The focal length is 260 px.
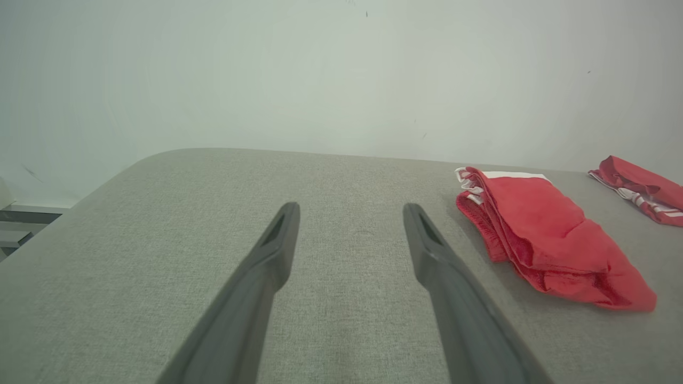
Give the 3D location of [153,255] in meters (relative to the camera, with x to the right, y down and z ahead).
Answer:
(-0.176, 0.066, 0.238)

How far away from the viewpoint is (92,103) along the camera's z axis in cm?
57.5

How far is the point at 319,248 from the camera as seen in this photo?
0.835 ft

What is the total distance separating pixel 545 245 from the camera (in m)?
0.217

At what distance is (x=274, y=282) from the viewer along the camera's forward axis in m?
0.080

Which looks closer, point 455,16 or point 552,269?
point 552,269

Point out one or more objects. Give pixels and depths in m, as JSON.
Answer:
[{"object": "garment", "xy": [544, 240], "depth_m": 0.225}]

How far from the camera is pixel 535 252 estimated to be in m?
0.210

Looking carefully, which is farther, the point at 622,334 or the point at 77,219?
the point at 77,219

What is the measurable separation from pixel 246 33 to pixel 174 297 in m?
0.524

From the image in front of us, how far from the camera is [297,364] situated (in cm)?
17.3

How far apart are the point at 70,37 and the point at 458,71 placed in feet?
2.787

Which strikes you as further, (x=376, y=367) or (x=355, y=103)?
(x=355, y=103)

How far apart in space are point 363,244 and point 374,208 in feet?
0.213

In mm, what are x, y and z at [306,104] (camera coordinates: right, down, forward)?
(-81, -189, 605)

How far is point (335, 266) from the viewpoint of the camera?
0.237 m

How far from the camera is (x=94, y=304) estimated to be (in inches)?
7.67

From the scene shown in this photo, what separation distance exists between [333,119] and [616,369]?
584 mm
